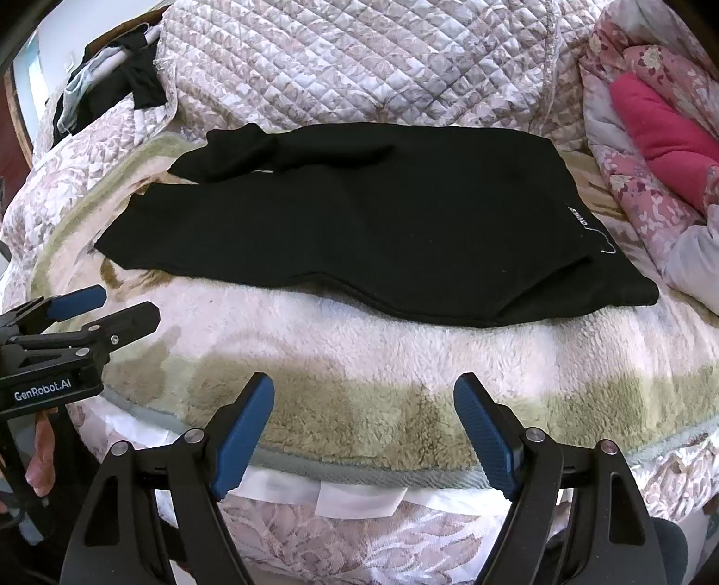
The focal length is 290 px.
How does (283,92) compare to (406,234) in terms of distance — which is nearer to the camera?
(406,234)

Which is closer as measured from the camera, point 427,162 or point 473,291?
point 473,291

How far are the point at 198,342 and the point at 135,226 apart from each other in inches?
9.78

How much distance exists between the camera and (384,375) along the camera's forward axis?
0.16 meters

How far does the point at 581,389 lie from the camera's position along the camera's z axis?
0.14 meters

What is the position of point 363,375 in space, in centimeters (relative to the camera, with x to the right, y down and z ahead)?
(0.2, 4.8, 15.9)

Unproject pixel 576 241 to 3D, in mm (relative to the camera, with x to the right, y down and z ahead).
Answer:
(175, -43, 178)

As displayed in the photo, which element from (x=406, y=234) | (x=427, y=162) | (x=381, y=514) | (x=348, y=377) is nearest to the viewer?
(x=381, y=514)

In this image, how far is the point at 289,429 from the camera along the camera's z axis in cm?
14.3

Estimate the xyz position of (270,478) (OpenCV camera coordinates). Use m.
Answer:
(-0.053, 0.108, 0.135)

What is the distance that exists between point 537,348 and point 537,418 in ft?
0.16

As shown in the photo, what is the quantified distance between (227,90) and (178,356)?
21.40 inches

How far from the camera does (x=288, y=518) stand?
0.396 ft

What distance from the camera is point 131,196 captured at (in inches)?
11.71

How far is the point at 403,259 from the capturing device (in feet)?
0.66

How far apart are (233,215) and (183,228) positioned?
0.07m

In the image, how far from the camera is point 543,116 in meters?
0.36

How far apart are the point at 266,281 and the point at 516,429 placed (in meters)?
0.18

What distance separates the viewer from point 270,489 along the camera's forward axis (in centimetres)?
13.1

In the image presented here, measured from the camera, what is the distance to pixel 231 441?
0.226 ft

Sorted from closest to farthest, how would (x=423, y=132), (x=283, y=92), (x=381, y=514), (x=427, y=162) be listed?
(x=381, y=514), (x=427, y=162), (x=423, y=132), (x=283, y=92)

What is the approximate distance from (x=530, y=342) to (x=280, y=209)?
24.3 cm

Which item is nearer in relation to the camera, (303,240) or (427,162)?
(303,240)
